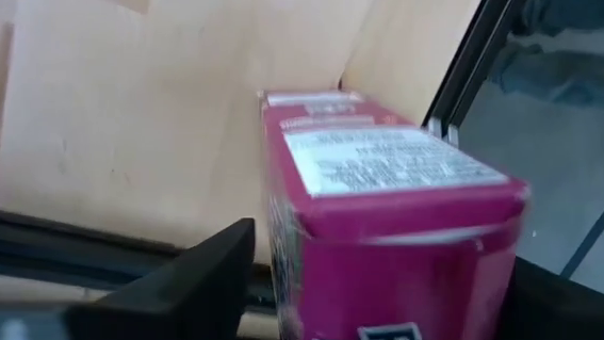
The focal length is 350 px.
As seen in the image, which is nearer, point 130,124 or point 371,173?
point 371,173

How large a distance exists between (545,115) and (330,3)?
1272 mm

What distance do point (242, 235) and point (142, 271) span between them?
0.12 meters

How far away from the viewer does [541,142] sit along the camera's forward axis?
1.18 meters

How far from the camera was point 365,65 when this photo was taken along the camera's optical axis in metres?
0.18

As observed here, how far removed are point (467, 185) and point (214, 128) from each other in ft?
0.45

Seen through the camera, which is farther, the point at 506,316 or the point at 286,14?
the point at 286,14

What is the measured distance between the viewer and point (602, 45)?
0.83 meters

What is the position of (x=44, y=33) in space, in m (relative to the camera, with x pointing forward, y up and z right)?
(0.147, 0.057, -0.107)

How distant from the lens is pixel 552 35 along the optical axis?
0.83 m

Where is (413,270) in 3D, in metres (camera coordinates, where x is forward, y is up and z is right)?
(0.058, -0.017, 0.019)

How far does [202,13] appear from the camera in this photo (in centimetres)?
15.5

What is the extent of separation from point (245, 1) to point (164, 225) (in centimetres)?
12.1

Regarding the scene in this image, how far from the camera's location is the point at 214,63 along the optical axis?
16.4 cm

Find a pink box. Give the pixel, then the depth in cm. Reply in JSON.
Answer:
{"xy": [397, 237], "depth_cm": 5.6}

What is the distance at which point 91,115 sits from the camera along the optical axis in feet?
0.53

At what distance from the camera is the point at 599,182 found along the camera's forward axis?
1297mm

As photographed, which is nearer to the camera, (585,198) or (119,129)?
(119,129)
